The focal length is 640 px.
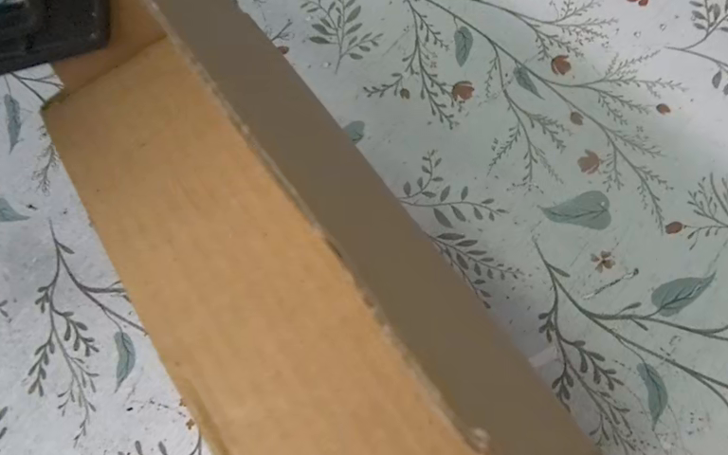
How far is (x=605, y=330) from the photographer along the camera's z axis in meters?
0.27

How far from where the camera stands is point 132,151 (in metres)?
0.17

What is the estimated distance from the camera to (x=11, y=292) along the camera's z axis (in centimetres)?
38.0

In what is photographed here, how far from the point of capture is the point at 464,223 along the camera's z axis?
1.033ft

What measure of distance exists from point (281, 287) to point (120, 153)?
0.05 meters

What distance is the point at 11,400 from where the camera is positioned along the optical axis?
1.171 ft

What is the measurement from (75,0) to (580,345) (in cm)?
20.9

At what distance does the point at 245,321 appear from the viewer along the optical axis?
14.9 centimetres

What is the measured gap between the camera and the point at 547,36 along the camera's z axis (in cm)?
33.9

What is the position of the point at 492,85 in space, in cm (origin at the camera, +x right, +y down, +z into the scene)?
(6.9, -6.9, 33.8)

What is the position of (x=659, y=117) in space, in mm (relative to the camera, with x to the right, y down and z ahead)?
(147, -54, 301)

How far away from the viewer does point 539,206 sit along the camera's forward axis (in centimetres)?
30.5

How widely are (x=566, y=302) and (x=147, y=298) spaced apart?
0.18m

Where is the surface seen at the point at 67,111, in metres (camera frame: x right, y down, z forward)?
(-0.066, -0.024, 0.183)

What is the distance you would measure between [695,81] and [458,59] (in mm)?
125

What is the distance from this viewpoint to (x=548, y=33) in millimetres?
339

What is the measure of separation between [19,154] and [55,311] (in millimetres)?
91
